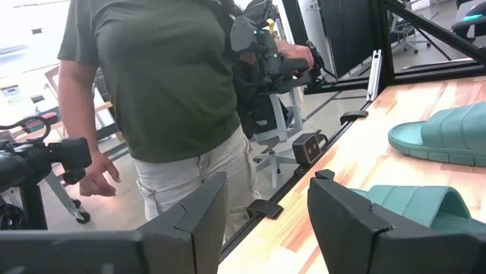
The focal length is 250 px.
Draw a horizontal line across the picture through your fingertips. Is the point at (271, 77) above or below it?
Above
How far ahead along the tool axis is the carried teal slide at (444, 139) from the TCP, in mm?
224 mm
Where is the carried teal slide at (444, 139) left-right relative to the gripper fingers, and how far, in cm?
Right: 27.3 cm
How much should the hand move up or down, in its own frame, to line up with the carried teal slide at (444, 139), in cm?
Down: 6.6 cm
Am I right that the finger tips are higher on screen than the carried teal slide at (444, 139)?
No
